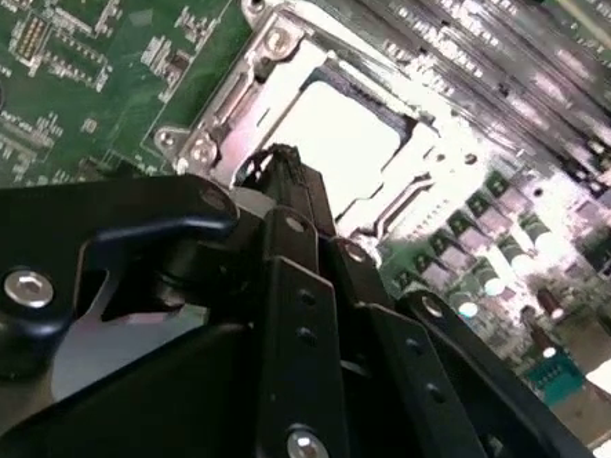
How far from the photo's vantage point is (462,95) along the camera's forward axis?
19.3cm

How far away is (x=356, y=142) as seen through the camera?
19.2 cm

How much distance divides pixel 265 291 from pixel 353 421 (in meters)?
0.024

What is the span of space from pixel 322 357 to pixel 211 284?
3.6 cm

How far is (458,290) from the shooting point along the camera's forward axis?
0.240m

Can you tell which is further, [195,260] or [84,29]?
[84,29]

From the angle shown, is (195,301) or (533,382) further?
(533,382)

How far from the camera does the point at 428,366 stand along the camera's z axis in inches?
3.62

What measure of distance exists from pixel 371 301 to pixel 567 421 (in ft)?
0.629

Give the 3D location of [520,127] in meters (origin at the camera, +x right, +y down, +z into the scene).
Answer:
(0.076, -0.036, 0.202)

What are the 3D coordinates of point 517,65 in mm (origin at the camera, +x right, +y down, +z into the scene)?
(70, -54, 188)

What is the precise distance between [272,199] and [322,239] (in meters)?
0.020

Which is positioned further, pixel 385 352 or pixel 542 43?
pixel 542 43

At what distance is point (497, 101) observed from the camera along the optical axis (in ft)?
0.639

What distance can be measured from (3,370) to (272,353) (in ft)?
0.116

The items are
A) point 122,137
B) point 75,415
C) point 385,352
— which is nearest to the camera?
point 75,415

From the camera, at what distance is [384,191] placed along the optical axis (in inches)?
8.08

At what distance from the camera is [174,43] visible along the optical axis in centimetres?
17.7

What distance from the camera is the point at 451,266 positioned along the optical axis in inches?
8.95

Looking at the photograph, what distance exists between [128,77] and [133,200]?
0.100 meters

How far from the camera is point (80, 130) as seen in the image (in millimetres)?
190

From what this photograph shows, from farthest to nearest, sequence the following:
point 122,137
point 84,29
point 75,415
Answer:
point 122,137
point 84,29
point 75,415

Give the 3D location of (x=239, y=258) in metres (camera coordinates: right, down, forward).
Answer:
(-0.013, 0.006, 0.109)
